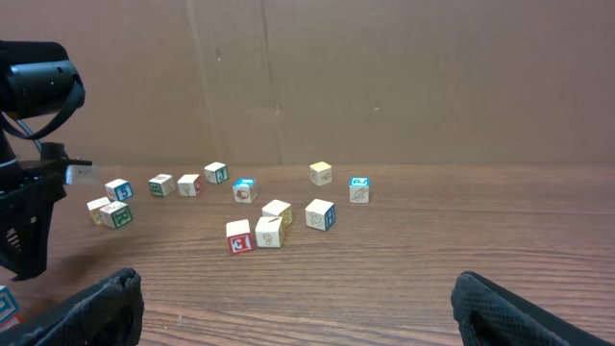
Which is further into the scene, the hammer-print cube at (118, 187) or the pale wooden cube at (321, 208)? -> The hammer-print cube
